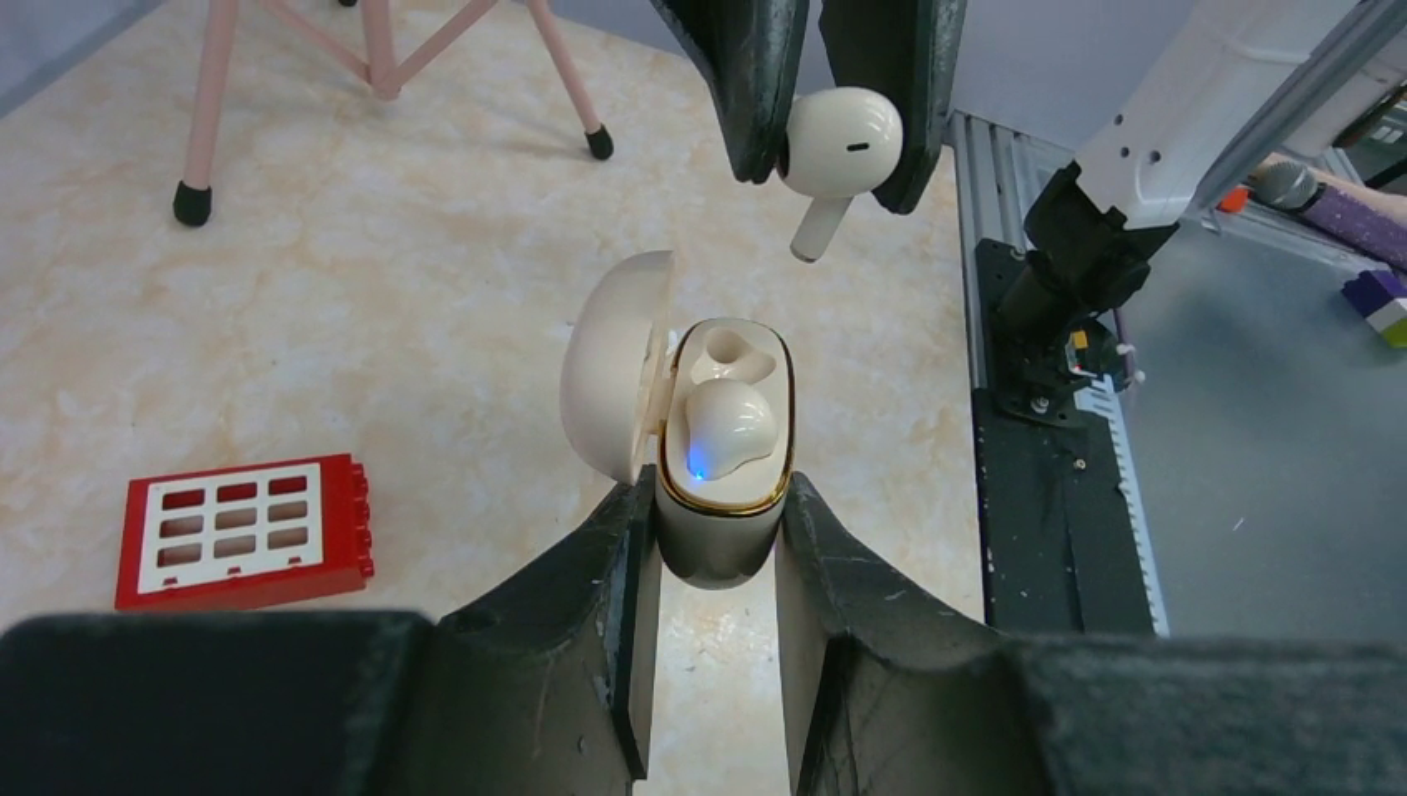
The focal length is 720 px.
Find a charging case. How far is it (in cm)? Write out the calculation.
Location: (628, 385)
Endpoints: (595, 290), (778, 519)
Apparent size = √((778 − 595)² + (519 − 290)²) = 293 px
Real size ≈ 5.0 cm
Depth = focal length × real size / apparent size = 720 × 5.0 / 293 = 12.3 cm
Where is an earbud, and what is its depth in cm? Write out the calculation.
Location: (842, 150)
Endpoints: (780, 162), (879, 185)
Apparent size = √((879 − 780)² + (185 − 162)²) = 102 px
Real size ≈ 1.5 cm
Depth = focal length × real size / apparent size = 720 × 1.5 / 102 = 10.6 cm
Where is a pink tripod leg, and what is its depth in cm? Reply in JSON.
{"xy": [193, 191], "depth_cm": 44.9}
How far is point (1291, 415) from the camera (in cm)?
63.4
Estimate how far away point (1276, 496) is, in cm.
56.9
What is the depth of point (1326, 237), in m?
0.827
